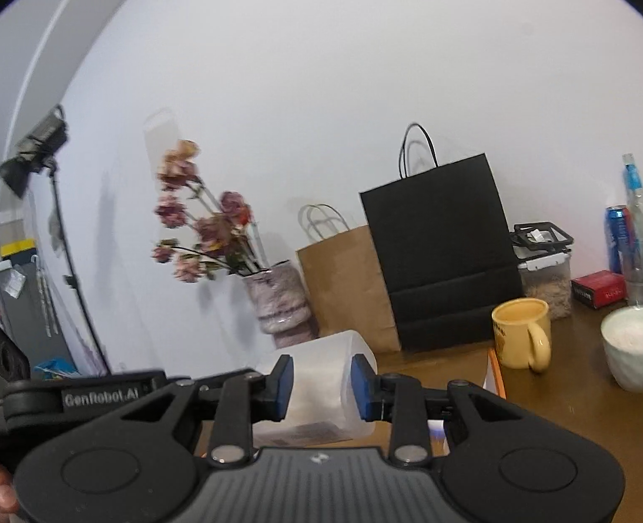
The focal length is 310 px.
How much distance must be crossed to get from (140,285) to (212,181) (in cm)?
63.2

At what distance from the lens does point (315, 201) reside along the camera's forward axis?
73.8 cm

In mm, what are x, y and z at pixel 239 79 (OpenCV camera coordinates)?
(-227, -520, 754)

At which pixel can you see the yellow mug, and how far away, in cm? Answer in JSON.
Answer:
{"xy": [518, 333], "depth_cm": 37.1}

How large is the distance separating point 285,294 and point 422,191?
0.379 metres

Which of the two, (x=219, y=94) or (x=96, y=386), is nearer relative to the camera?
(x=96, y=386)

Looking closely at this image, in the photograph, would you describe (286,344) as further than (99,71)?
No

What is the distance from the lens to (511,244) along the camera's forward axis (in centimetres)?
46.7

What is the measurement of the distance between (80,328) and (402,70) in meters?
2.376

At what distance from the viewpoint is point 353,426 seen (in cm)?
12.5

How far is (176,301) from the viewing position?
3.502 feet

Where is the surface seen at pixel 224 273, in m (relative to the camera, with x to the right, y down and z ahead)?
(-0.296, 0.034, 0.922)

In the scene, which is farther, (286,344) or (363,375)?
(286,344)

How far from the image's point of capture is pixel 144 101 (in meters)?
0.947

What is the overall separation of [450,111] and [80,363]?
2861 millimetres

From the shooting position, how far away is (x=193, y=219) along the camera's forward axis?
91.2cm

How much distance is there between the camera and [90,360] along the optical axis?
1.748m

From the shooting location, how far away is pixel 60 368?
1653 mm
